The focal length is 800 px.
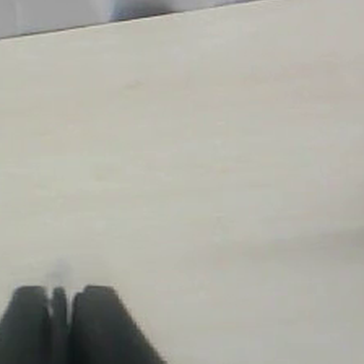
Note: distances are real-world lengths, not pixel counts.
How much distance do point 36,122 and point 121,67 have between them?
0.297 feet

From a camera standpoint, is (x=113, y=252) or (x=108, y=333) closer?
(x=108, y=333)

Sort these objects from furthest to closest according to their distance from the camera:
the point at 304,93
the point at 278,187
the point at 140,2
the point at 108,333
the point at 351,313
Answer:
the point at 140,2, the point at 304,93, the point at 278,187, the point at 351,313, the point at 108,333

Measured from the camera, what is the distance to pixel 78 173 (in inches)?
19.12

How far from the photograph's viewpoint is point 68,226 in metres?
0.442

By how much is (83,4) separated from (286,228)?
31.8 cm

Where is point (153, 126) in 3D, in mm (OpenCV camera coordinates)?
(-19, -37, 524)

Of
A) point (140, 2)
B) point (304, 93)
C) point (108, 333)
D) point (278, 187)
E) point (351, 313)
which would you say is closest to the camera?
point (108, 333)

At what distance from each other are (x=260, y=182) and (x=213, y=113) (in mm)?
86

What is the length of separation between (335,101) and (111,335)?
447 millimetres

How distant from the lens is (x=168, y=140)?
508 mm

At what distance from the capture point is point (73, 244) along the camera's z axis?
42.9 cm

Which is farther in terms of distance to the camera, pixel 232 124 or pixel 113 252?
pixel 232 124

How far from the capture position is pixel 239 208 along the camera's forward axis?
44.4 cm

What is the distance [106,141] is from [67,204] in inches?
2.62

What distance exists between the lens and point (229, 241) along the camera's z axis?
1.384ft

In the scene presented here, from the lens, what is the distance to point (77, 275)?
0.409 metres

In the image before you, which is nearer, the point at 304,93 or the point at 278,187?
the point at 278,187

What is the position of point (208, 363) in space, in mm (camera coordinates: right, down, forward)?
(11, 79, 355)

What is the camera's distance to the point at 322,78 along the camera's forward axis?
0.553 m

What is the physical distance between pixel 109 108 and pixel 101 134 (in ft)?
0.110

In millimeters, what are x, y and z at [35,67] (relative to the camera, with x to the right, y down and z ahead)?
(-114, -90, 614)

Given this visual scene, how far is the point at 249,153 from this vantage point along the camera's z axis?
0.488 m
